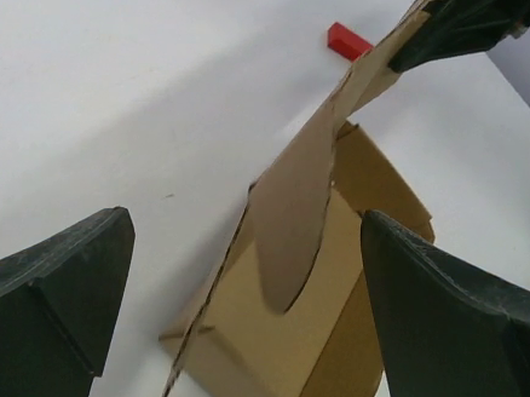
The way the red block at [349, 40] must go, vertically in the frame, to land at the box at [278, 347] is down.
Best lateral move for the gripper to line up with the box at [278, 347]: right.
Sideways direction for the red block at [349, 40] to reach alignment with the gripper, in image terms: left.
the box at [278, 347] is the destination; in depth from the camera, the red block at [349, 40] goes closer
